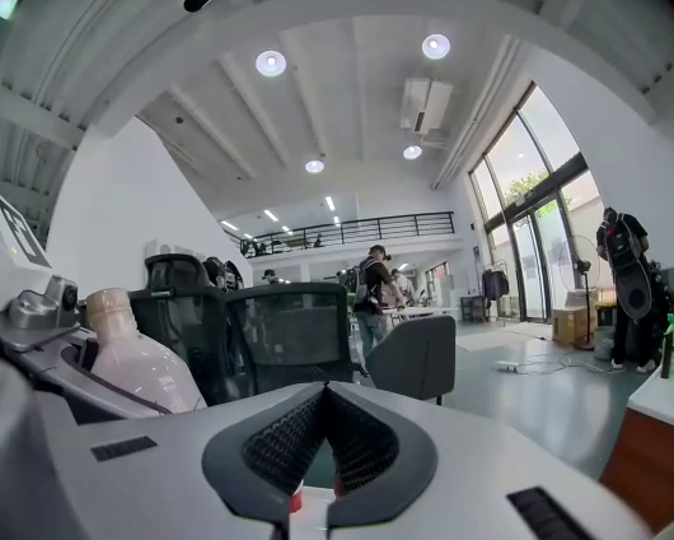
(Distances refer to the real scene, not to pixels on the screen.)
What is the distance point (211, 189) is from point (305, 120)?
3.79 metres

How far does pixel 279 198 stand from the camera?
5692 millimetres

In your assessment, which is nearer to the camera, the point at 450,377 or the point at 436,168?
the point at 450,377

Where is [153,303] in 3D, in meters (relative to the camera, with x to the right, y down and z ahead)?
(-0.759, 0.126, 0.599)

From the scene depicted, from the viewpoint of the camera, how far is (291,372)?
695mm

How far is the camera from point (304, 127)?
169.97 inches

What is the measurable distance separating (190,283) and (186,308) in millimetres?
107

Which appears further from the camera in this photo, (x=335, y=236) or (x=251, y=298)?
(x=335, y=236)

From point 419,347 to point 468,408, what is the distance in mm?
1108

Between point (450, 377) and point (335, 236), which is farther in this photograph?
point (335, 236)

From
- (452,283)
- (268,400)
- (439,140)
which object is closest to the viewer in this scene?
(268,400)

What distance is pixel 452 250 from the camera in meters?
5.70

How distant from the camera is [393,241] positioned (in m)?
5.75

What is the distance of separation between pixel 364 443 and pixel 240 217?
7003mm

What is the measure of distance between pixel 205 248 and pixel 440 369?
3447 mm

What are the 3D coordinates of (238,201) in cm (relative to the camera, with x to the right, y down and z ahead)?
(-315.2, -223.5, 565.4)

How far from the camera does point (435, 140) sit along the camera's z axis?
458.2cm

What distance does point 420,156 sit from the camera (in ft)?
17.65

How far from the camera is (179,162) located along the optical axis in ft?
13.52

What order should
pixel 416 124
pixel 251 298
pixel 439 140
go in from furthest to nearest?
pixel 439 140 > pixel 416 124 > pixel 251 298

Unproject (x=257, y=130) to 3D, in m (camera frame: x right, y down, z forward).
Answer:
(-1.965, -3.550, 4.105)

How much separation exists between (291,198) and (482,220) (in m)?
5.72

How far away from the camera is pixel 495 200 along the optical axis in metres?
4.21
